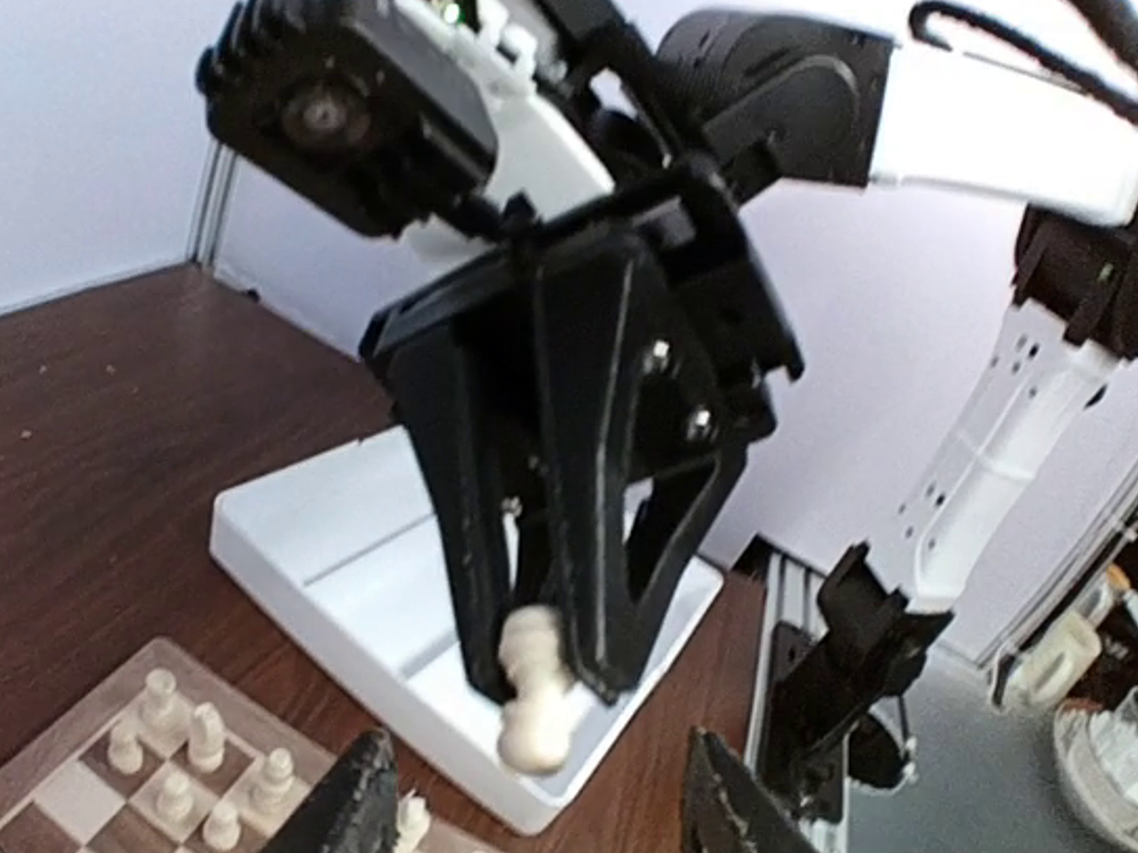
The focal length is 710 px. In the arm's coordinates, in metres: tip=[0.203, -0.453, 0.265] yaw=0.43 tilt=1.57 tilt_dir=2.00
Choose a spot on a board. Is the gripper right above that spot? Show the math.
Board: at (57, 818)
Where the gripper would land: (538, 772)
Offset right in the image ≈ -0.129 m
Offset up in the image ≈ 0.056 m, after correcting for the viewing angle (in raw pixels, the point is below the landing spot)
Image right, in the arm's axes = (cos(yaw), sin(yaw)) = (cos(0.43), sin(0.43)) = (0.909, 0.417)
Image up, in the arm's axes = (-sin(yaw), cos(yaw)) = (-0.417, 0.909)
Move = offset right * image right + offset up * image up = -0.129 * (0.909, 0.417) + 0.056 * (-0.417, 0.909) = (-0.141, -0.003) m
Target = tip + move = (0.203, -0.453) + (-0.141, -0.003) = (0.062, -0.456) m
Distance to move = sqrt((-0.141)^2 + (-0.003)^2) = 0.141 m
Lined up (within 0.02 m)? 0.141 >= 0.02, so no
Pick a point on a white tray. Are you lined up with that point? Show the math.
White tray: at (332, 545)
Where the gripper would land: (538, 772)
Offset right in the image ≈ -0.063 m
Offset up in the image ≈ 0.312 m
Image right, in the arm's axes = (cos(yaw), sin(yaw)) = (cos(0.43), sin(0.43)) = (0.909, 0.417)
Image up, in the arm's axes = (-sin(yaw), cos(yaw)) = (-0.417, 0.909)
Move = offset right * image right + offset up * image up = -0.063 * (0.909, 0.417) + 0.312 * (-0.417, 0.909) = (-0.187, 0.257) m
Target = tip + move = (0.203, -0.453) + (-0.187, 0.257) = (0.016, -0.196) m
Distance to move = sqrt((-0.187)^2 + 0.257^2) = 0.318 m
Lined up (within 0.02 m)? 0.318 >= 0.02, so no
